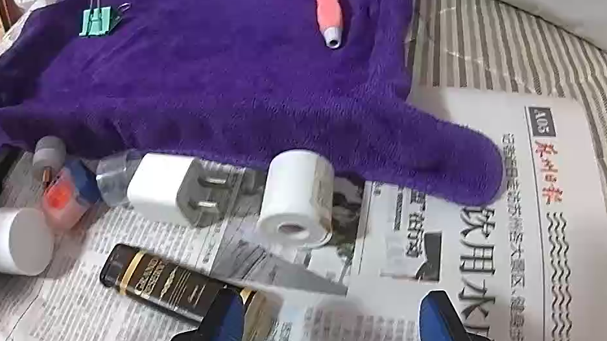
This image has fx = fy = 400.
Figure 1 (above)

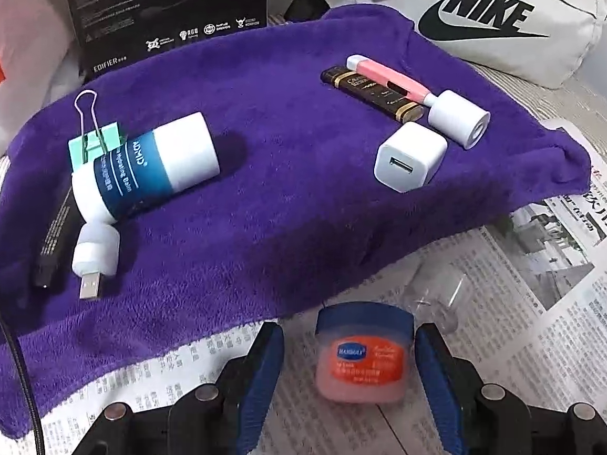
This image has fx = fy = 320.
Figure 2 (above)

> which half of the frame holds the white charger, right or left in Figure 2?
Right.
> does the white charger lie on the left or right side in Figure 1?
Left.
